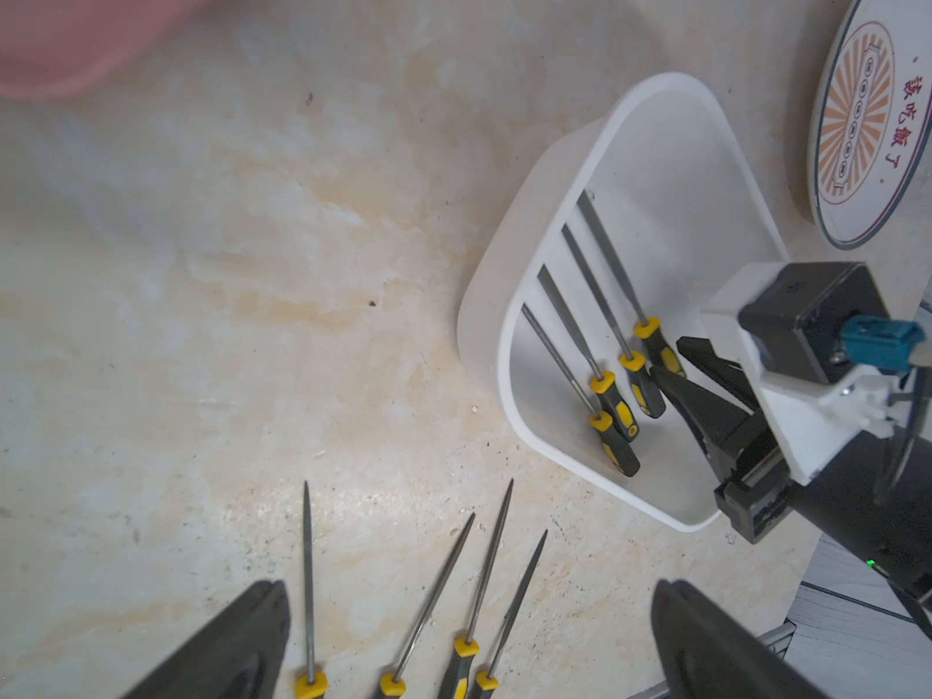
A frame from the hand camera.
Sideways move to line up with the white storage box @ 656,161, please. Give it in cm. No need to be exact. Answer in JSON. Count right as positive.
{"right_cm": 11}
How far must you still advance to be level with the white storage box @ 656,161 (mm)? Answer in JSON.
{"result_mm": 163}
